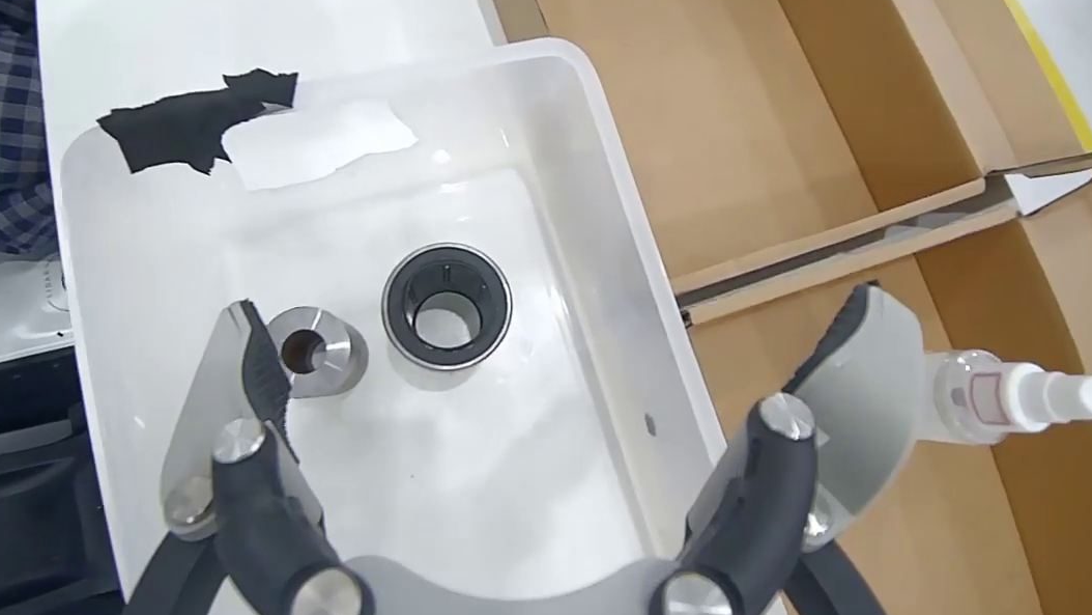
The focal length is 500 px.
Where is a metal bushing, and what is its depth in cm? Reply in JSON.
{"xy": [452, 290], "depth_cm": 23.1}
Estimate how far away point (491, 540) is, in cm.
24.2
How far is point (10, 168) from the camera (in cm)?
35.0
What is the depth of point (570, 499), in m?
0.252
